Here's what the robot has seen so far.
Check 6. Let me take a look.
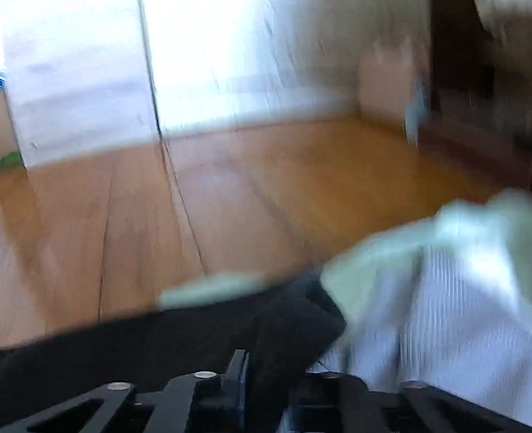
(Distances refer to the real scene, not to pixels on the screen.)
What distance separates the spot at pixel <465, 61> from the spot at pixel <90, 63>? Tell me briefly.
Roughly 101.3 centimeters in a straight line.
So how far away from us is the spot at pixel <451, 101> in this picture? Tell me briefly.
The camera is 80.9 centimeters from the spot at pixel <451, 101>.
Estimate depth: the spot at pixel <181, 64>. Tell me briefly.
Roughly 111.8 centimeters.
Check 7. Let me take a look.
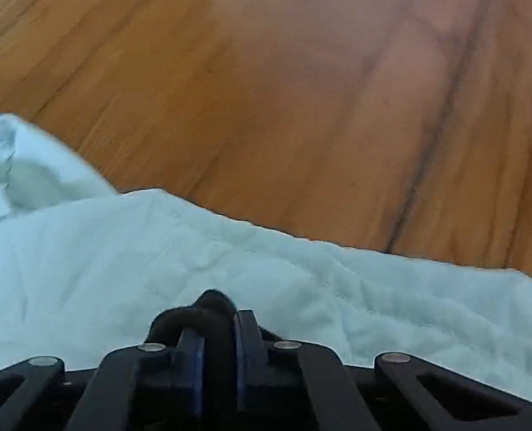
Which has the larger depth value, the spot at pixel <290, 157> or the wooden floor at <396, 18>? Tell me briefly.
That's the wooden floor at <396, 18>.
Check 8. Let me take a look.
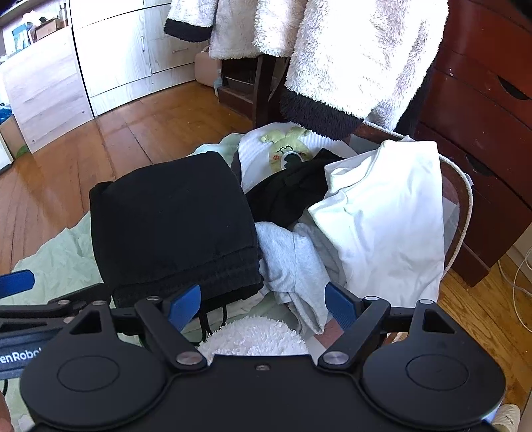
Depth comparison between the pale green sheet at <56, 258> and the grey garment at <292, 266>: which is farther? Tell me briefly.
The pale green sheet is the more distant one.
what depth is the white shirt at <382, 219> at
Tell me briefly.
Approximately 35.0 centimeters.
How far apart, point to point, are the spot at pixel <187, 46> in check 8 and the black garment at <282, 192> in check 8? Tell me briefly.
It's about 133.9 centimeters.
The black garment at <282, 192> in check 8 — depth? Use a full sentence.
The black garment at <282, 192> in check 8 sits about 43.2 centimeters away.
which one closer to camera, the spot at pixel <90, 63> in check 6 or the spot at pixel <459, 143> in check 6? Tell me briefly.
Looks like the spot at pixel <459, 143> in check 6.
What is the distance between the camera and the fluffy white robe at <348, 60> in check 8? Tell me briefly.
27.0 centimeters from the camera.
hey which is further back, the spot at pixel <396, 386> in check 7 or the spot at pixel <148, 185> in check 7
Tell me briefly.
The spot at pixel <148, 185> in check 7 is further.
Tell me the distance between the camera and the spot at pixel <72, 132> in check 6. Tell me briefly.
About 109.4 centimeters.
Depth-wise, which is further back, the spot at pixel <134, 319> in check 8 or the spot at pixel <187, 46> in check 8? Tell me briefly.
The spot at pixel <187, 46> in check 8, I'd say.
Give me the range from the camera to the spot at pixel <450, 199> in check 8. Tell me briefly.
Roughly 36.4 centimeters.
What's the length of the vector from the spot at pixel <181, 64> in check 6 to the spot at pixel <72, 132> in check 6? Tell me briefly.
roughly 38.8 centimeters
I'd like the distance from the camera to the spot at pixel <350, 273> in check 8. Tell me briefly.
Roughly 35.8 centimeters.
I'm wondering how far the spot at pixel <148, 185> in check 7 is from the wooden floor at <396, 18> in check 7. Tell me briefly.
Roughly 27.2 centimeters.
